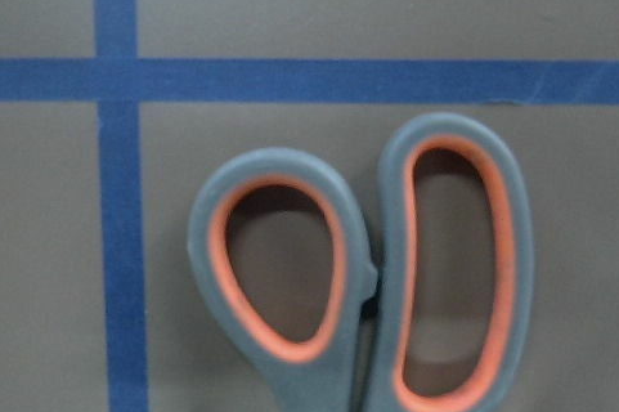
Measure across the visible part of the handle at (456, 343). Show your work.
Actual size ~ 3.5 cm
Edges: (378, 335), (520, 351)
Apparent size = sqrt((520 - 378)**2 + (351 - 335)**2) = 143 px
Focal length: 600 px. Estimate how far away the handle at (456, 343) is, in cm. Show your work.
Distance = focal length * actual size / apparent size = 600 * 3.5 / 143 = 14.7 cm
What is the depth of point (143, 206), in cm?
14.5
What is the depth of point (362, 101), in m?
0.141
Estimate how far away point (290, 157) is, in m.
0.140
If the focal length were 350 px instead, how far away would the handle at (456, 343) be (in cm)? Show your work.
Distance = focal length * actual size / apparent size = 350 * 3.5 / 143 = 8.6 cm
